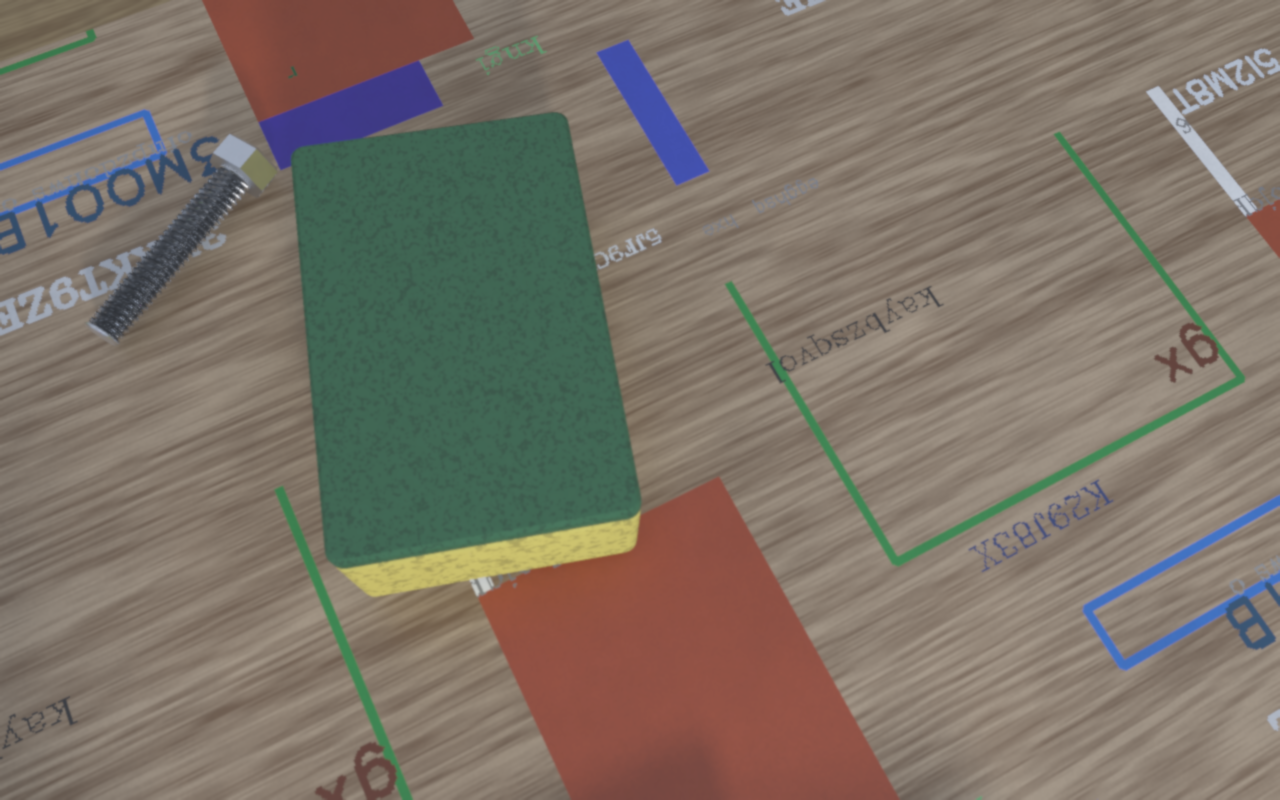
Point (x=351, y=111) has a depth from the camera of 312 mm.
The range from the camera to the sponge at (x=459, y=356) is 242 mm.
Measured from the camera, the closer of point (x=61, y=316) and point (x=322, y=286) is point (x=322, y=286).
